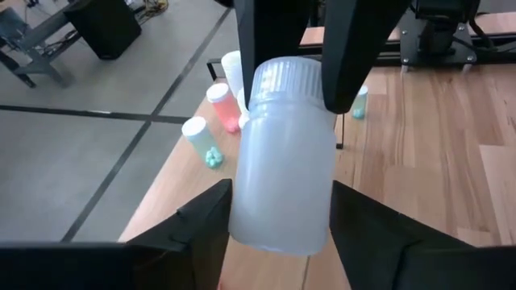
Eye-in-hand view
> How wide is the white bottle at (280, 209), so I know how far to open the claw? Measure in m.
0.035
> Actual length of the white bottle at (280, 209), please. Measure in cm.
6.8
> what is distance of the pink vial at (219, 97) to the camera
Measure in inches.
11.6
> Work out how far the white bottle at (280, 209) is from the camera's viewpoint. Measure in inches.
3.4
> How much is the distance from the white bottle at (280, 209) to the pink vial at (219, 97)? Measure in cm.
22.8
